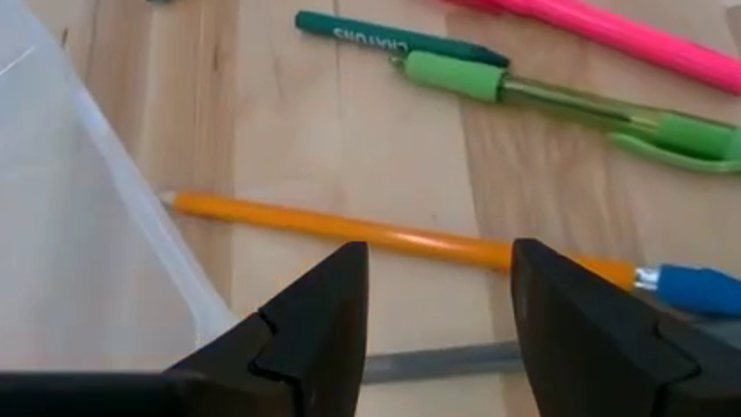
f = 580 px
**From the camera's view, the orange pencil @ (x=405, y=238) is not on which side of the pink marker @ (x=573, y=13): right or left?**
Right

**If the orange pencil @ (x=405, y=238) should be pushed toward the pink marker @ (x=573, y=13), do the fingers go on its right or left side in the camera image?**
Left

